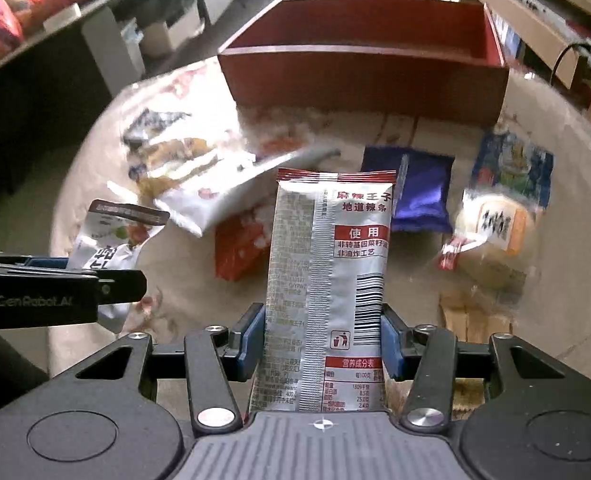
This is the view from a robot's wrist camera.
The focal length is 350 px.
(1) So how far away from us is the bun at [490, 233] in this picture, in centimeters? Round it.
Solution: About 18 centimeters
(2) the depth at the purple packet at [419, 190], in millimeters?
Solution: About 230 millimeters
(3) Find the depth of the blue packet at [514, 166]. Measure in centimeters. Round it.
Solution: About 23 centimeters
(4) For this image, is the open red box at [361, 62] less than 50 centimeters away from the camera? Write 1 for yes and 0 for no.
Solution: 1
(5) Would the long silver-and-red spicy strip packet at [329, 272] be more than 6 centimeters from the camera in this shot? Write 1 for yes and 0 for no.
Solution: 1
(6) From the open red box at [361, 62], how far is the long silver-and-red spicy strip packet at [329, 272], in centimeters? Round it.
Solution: About 22 centimeters
